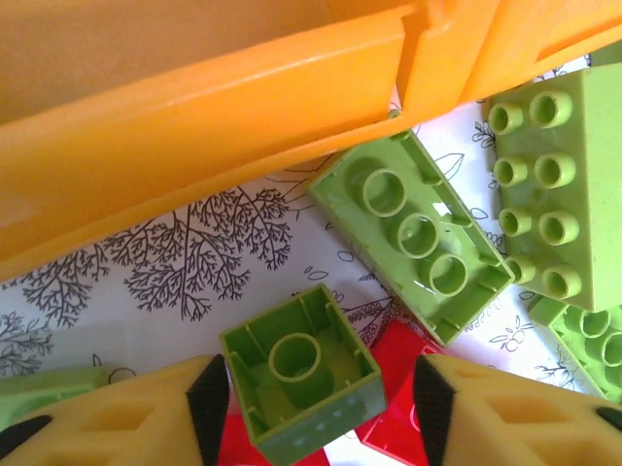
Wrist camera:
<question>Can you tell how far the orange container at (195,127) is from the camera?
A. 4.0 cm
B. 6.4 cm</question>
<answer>B.</answer>
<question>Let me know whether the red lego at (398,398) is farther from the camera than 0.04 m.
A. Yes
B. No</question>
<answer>A.</answer>
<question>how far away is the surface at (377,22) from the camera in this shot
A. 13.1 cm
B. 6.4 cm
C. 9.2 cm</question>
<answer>B.</answer>
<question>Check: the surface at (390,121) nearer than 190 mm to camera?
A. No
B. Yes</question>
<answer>B.</answer>
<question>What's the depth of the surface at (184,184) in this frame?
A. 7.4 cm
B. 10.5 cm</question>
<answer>A.</answer>
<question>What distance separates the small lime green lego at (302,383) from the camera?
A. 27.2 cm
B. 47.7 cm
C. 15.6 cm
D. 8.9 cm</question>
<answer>D.</answer>
